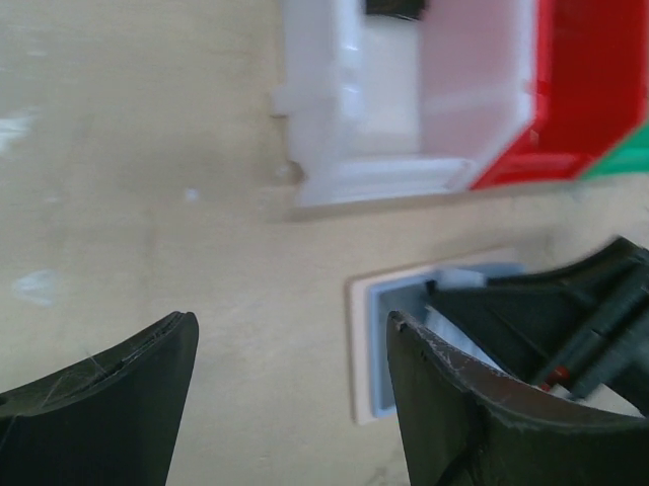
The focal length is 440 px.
The spot at 624,375 nearer to the lens than the spot at 30,103? (yes/no) No
Who is nearer to the camera, the spot at 189,316 or the spot at 155,91? Tell me briefly. The spot at 189,316 is nearer the lens.
How far is the spot at 43,345 from where the picture was taken? Tell me briefly. That's 202 mm.
Estimate the camera's range to the spot at 144,173. Tell me briefly. I'd say 215 mm.
The spot at 139,114: less than 400 mm from camera? (yes/no) Yes
Say how far the spot at 139,114 is from the spot at 189,316. Tell me briefly. Straight line: 122 mm.
Please compute the straight-line distance between the spot at 155,91 and the spot at 144,173. Tell me briefly. I'd say 41 mm.
If you measured straight from the spot at 30,103 to the spot at 43,345 with a ruler, what would you get? Tell me briefly. It's about 112 mm.
